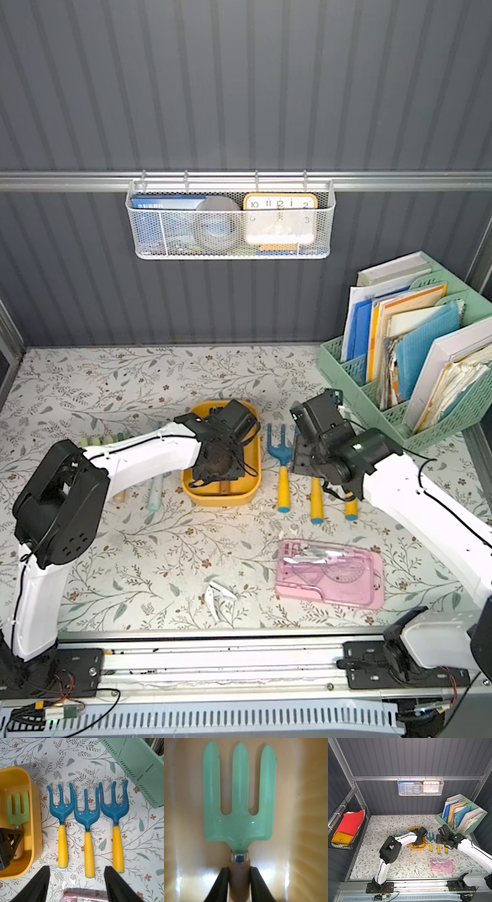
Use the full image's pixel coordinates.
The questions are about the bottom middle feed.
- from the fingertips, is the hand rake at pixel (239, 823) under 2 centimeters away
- No.
